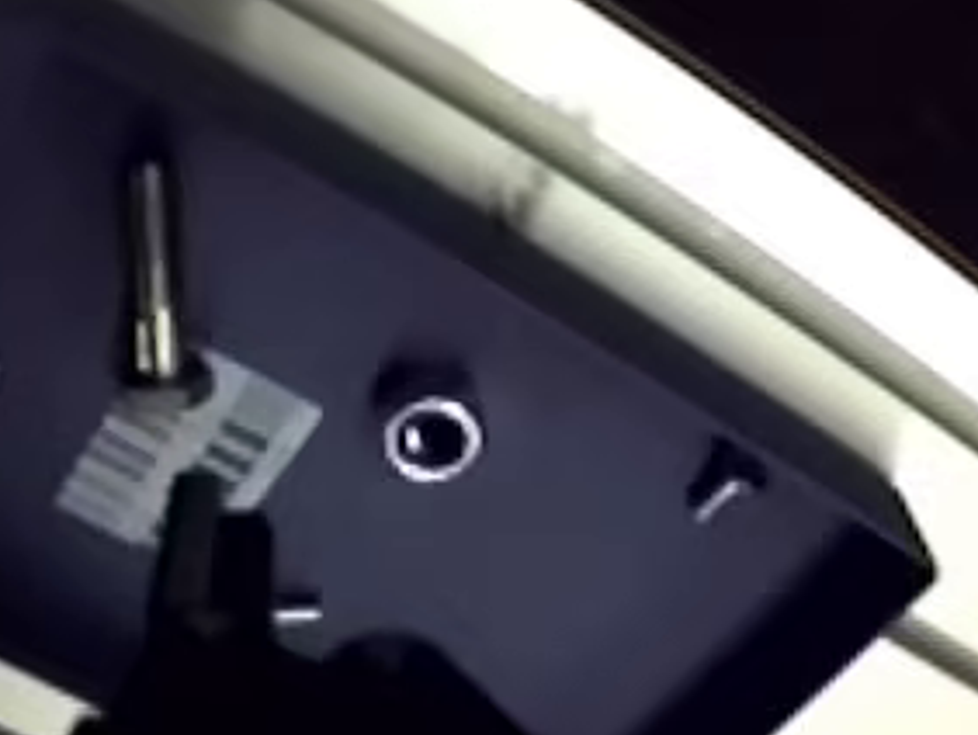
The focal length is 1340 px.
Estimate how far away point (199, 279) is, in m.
0.25
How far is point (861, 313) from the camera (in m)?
0.25
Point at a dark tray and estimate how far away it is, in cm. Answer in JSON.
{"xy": [650, 625], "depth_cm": 28.6}
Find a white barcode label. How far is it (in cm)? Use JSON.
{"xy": [237, 435], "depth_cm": 26.5}
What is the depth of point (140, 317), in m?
0.24
